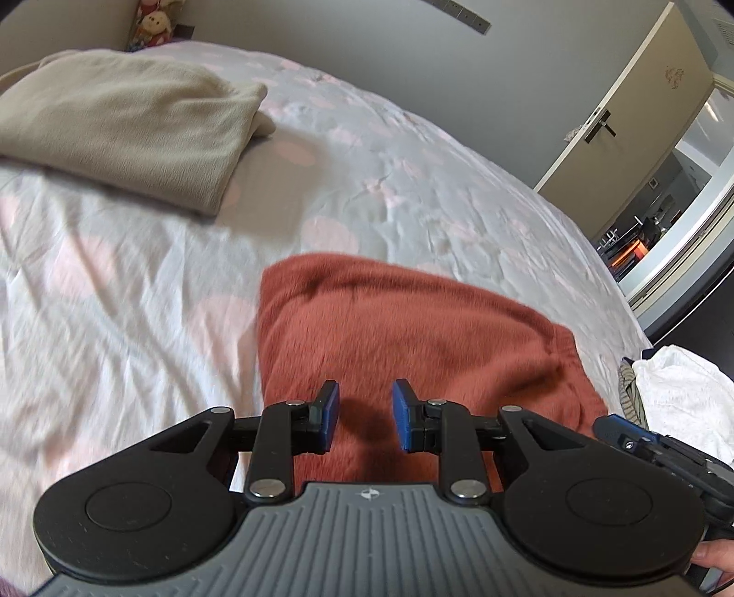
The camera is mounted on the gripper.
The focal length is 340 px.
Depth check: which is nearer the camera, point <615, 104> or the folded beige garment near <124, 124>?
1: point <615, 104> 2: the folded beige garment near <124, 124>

2

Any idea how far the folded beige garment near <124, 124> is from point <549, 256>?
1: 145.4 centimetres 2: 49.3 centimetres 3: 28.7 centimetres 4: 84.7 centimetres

4

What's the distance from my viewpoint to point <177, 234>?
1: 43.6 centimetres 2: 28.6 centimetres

2

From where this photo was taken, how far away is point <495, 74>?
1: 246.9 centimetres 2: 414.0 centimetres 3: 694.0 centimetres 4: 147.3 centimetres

4

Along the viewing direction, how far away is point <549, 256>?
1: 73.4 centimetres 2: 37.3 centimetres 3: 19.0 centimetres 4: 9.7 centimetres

1

